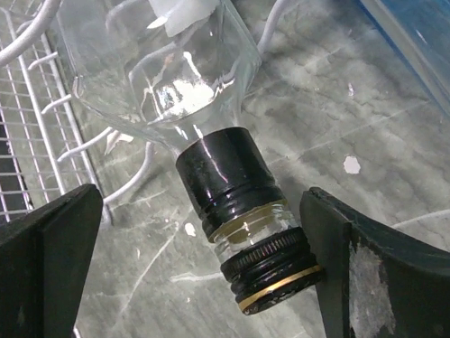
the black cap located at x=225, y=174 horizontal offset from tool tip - right by 0.009 metres
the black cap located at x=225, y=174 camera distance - 0.122 metres
